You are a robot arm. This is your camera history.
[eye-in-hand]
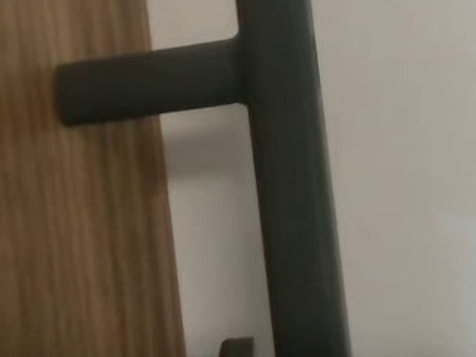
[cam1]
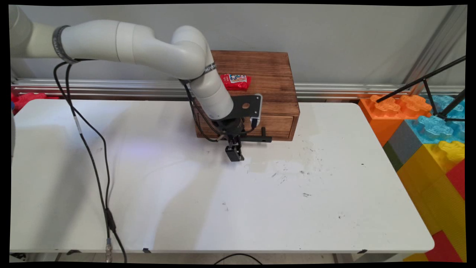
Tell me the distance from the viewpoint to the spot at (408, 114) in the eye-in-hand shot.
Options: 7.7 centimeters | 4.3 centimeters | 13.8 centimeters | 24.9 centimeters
24.9 centimeters
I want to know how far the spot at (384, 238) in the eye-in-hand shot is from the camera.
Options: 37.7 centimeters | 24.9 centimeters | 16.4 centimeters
24.9 centimeters
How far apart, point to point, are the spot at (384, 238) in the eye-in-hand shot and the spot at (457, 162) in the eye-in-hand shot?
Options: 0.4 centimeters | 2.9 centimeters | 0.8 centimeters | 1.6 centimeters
2.9 centimeters
